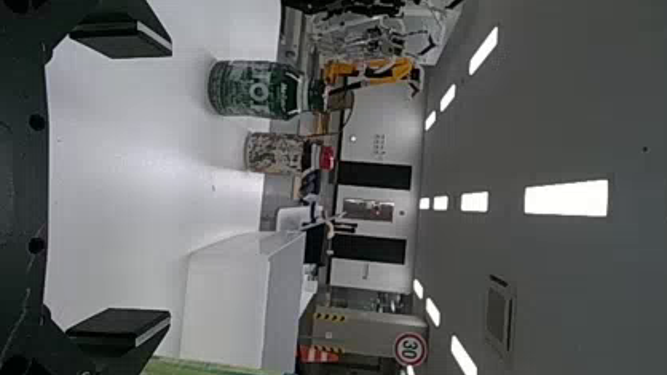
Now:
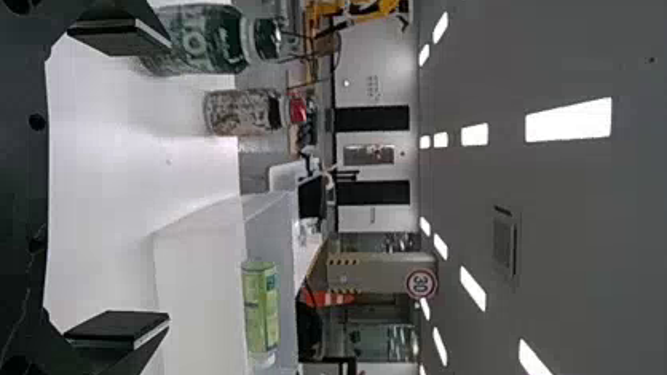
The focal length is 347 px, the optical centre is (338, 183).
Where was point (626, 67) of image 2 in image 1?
[622, 153]
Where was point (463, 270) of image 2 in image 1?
[455, 340]
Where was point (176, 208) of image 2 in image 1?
[210, 232]
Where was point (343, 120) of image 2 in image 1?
[346, 173]
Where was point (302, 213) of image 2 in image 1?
[305, 257]
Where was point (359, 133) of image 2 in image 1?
[360, 187]
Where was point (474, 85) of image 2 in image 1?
[477, 154]
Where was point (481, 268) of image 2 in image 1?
[473, 340]
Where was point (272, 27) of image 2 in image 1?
[323, 86]
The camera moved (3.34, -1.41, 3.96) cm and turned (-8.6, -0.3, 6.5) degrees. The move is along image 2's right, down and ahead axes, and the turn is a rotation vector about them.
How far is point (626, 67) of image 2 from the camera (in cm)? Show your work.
In image 1: (622, 153)
Lens distortion: small
With the camera's turn undone = (622, 153) rotated by (8.6, 0.3, -6.5) degrees = (626, 66)
Shift in y = 66 − 67 = -1 px, too small to triangulate
Depth by eye ≈ 228.9 cm
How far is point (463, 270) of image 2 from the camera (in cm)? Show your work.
In image 1: (455, 340)
Lens distortion: small
With the camera's turn undone = (455, 340) rotated by (8.6, 0.3, -6.5) degrees = (464, 268)
Shift in y = 268 − 270 = -2 px, too small to triangulate
Depth by eye ≈ 580.9 cm
